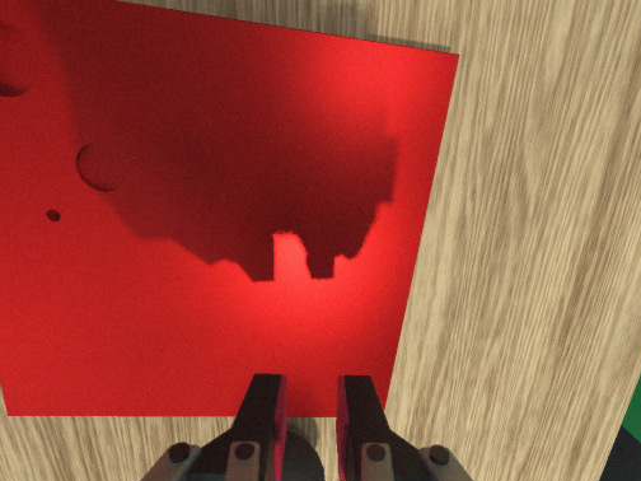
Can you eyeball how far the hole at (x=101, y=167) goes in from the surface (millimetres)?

3 mm.

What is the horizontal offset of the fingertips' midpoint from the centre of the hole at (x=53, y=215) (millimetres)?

120 mm.

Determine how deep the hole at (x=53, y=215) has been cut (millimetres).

6 mm.

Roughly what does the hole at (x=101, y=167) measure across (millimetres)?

21 mm.

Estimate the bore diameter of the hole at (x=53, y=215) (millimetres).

6 mm.

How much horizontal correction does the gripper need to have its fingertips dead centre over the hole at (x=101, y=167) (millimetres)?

110 mm.

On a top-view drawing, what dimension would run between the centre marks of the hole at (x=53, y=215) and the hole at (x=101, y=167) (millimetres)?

32 mm.

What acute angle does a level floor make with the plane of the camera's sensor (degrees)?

19 degrees.

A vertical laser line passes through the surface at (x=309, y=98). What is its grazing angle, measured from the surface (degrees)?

90 degrees.

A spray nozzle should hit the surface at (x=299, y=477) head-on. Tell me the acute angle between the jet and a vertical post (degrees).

63 degrees.

